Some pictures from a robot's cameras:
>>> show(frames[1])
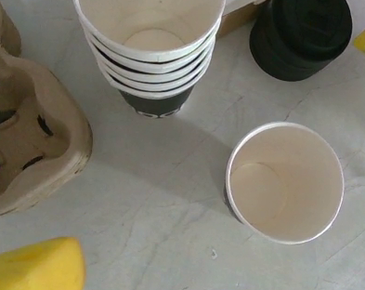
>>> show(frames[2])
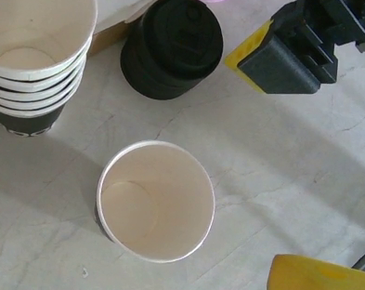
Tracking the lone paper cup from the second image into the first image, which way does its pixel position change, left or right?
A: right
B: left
A: right
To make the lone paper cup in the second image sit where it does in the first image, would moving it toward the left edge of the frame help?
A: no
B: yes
A: no
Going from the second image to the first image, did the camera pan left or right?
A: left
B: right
A: left
